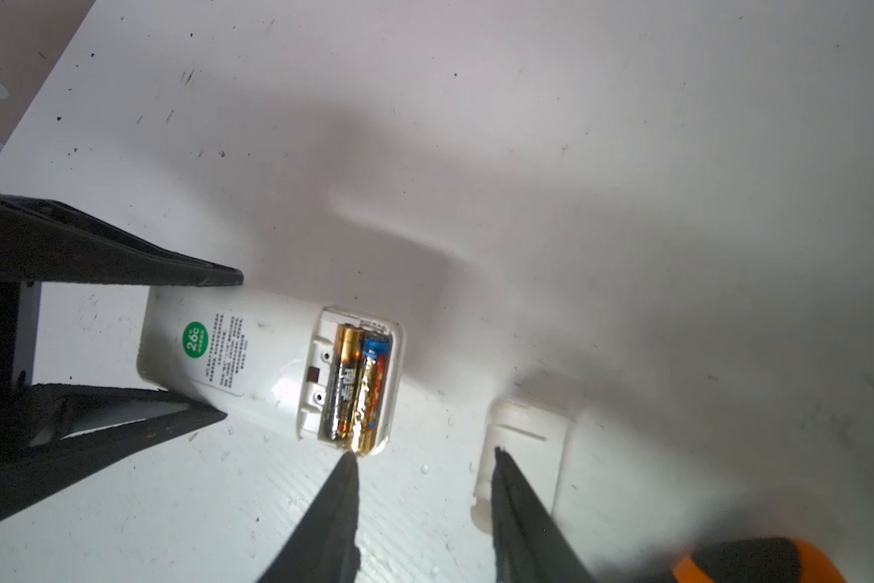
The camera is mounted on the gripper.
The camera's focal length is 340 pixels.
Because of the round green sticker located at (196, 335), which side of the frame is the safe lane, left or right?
right
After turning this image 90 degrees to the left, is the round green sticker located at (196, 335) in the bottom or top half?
bottom
